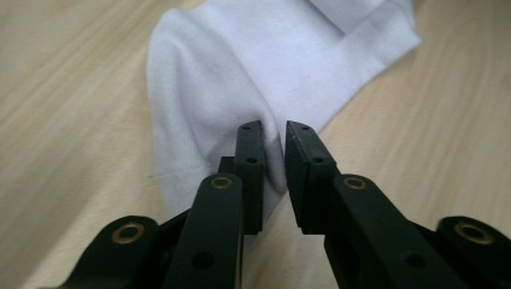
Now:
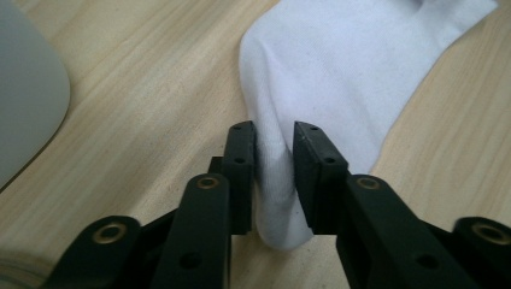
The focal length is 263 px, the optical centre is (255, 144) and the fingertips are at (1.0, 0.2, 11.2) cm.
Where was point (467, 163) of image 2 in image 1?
[414, 175]
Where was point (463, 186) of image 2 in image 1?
[411, 199]
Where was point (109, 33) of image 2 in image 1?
[22, 60]
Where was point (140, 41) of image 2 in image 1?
[58, 67]
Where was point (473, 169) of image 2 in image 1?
[420, 181]
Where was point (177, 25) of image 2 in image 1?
[101, 48]
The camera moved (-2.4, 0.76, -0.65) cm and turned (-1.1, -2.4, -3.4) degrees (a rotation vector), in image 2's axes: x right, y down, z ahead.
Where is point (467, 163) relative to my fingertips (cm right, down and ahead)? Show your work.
Match in image 1: (414, 175)
Lens distortion: small
With the camera's turn undone = (414, 175) rotated by (1.1, 2.4, 3.4) degrees = (427, 181)
Disparity in x = 427 − 467 = -40 px
Pixels from centre = 427 − 255 = 172 px
Depth = (focal length × move right − pixels from centre × move ahead) / disparity = (263 × (-2.4) − 172 × (-0.65)) / (-40) = (-631.2 − (-111.8)) / (-40) = -519.4 / (-40) = 13.0 cm
Right of the camera = (x − centre x) × depth / focal length = (467 − 255) × 13.0 / 263 = 10.5 cm
Down from the camera = (y − centre y) × depth / focal length = (163 − 144) × 13.0 / 263 = 0.9 cm
Offset = (right, down, depth) − fingertips = (10.5, 0.9, 13.0) − (1.0, 0.2, 11.2) = (9.5, 0.7, 1.8) cm
Is that point where the fingertips would close? no
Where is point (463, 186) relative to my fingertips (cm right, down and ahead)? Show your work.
Match in image 1: (411, 199)
Lens distortion: small
With the camera's turn undone = (411, 199) rotated by (1.1, 2.4, 3.4) degrees = (422, 205)
Disparity in x = 422 − 463 = -41 px
Pixels from centre = 422 − 255 = 167 px
Depth = (focal length × move right − pixels from centre × move ahead) / disparity = (263 × (-2.4) − 167 × (-0.65)) / (-41) = (-631.2 − (-108.55)) / (-41) = -522.65 / (-41) = 12.7 cm
Right of the camera ≈ 10.2 cm
Down from the camera ≈ 2.0 cm
Offset = (right, down, depth) − fingertips = (10.2, 2.0, 12.7) − (1.0, 0.2, 11.2) = (9.2, 1.8, 1.5) cm
Is that point where the fingertips would close? no
